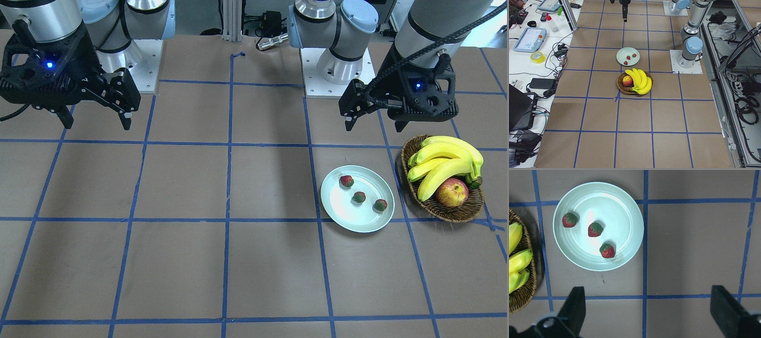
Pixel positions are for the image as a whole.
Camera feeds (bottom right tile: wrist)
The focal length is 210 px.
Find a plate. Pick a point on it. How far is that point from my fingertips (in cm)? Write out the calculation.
Where the fingertips would meet: pixel (647, 290), depth: about 15.9 cm
Plate: pixel (620, 204), depth: about 45.4 cm
Forward = object depth - fingertip depth = 45.4 - 15.9 = 29.5 cm
Right of the fingertips: about -3.8 cm
Down from the fingertips: about -11.4 cm
Total distance = sqrt(forward^2 + right^2 + down^2) = sqrt(29.5^2 + (-3.8)^2 + (-11.4)^2) = 31.9 cm
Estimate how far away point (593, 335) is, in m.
0.552
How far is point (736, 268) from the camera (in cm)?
50.6
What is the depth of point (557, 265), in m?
0.500
